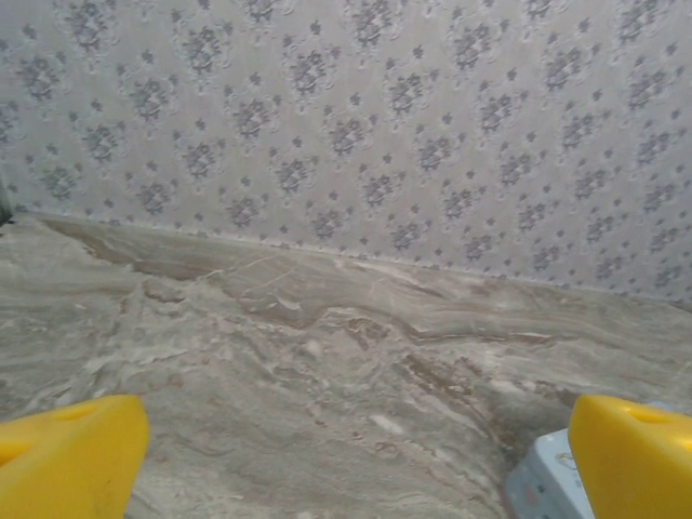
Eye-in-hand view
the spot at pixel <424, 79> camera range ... 49 cm.
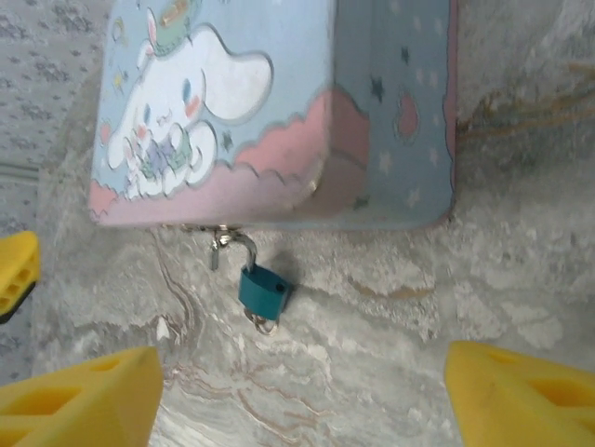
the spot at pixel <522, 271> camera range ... 11 cm.
